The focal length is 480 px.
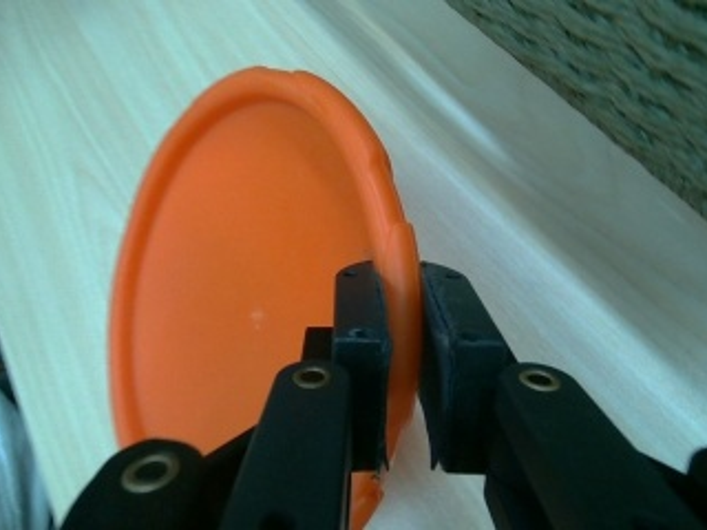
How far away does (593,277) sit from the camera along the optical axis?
15.5cm

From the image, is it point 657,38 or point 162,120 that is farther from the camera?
point 162,120

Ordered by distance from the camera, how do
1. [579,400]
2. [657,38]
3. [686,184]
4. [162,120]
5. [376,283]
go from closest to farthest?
[579,400] → [376,283] → [657,38] → [686,184] → [162,120]

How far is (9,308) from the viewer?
221 millimetres

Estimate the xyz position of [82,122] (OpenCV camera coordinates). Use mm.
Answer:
(-140, -74, 245)

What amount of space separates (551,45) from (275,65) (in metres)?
0.120

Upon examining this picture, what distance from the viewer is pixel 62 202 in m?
0.232

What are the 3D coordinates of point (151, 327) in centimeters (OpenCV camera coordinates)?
(-7.5, 2.3, 17.7)

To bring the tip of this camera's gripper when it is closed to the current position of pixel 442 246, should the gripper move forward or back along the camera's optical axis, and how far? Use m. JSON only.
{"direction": "forward", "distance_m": 0.060}

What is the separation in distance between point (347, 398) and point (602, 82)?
0.139 m

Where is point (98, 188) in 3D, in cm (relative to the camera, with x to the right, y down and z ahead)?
(-12.2, -3.7, 22.8)

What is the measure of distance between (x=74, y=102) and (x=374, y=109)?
16.8 cm

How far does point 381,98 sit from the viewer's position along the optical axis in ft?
0.650

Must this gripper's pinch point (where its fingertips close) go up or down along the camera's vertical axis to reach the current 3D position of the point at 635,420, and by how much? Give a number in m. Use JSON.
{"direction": "down", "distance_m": 0.039}

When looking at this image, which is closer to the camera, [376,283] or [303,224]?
[376,283]

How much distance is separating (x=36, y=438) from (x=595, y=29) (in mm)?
252

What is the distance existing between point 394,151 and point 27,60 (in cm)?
23.4

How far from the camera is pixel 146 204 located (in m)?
0.191

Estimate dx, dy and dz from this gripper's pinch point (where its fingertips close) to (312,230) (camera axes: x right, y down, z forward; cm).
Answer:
(-2.1, -1.8, 4.8)

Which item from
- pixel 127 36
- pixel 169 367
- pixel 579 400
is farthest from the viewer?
pixel 127 36

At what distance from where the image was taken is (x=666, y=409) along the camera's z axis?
139 mm

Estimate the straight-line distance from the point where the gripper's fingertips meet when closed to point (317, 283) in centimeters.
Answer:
4.5

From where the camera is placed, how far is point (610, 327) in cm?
14.9

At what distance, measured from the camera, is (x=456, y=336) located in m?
0.074

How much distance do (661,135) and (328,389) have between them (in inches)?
5.27

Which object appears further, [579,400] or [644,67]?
[644,67]

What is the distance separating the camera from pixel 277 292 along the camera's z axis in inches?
6.37
